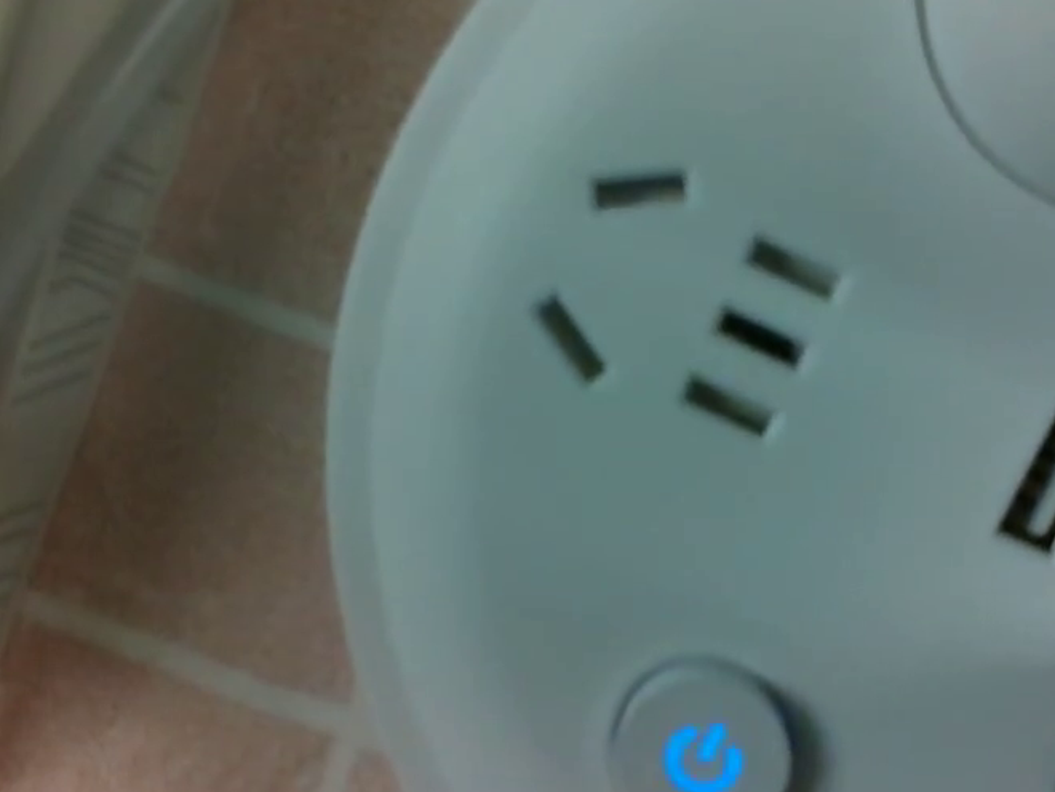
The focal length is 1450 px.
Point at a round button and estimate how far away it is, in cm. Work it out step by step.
Pixel: (704, 744)
Endpoints: (611, 752), (792, 752)
Size in pixels = 792 − 611 = 181 px
Actual size ≈ 1.5 cm
Depth = focal length × actual size / size in pixels = 1450 × 1.5 / 181 = 12.0 cm
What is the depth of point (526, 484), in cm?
12.2
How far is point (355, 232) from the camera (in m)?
0.15
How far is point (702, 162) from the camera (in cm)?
11.7
